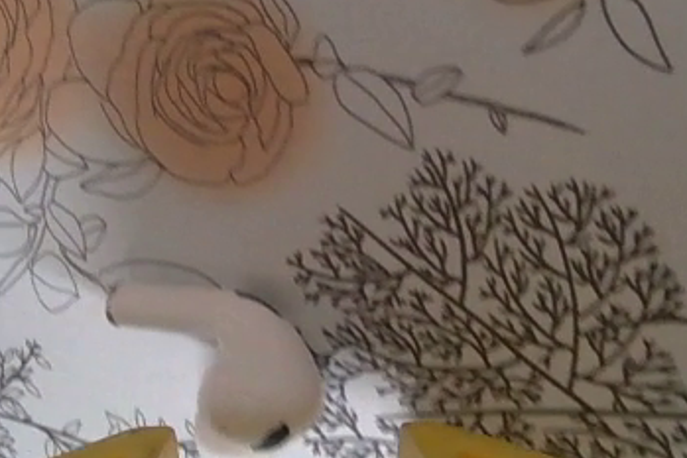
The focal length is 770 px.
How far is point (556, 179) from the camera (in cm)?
8.5
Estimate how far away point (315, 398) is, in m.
0.102
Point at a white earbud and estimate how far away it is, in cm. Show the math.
Position in the image: (262, 394)
Edge pixels: (174, 285), (286, 439)
Size in the image = sqrt((286 - 174)^2 + (439 - 285)^2) = 190 px
True size: about 2.6 cm
Distance from the camera = focal length * true size / size in the image = 770 * 2.6 / 190 = 10.5 cm
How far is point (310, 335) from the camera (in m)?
0.102
